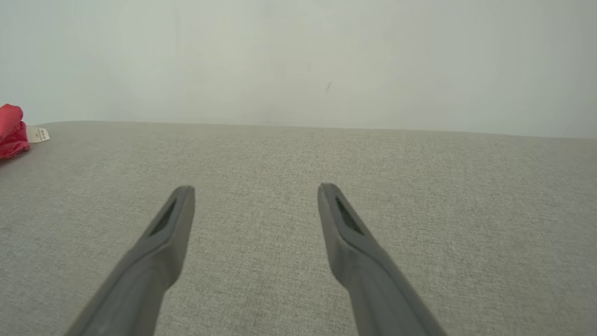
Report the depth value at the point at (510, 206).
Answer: Roughly 232 mm.
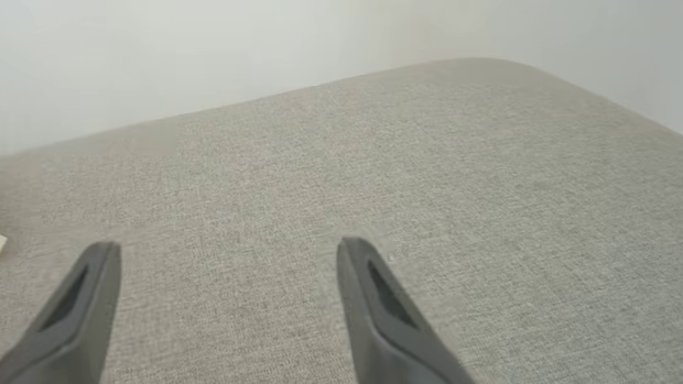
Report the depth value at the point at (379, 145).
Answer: Roughly 343 mm.
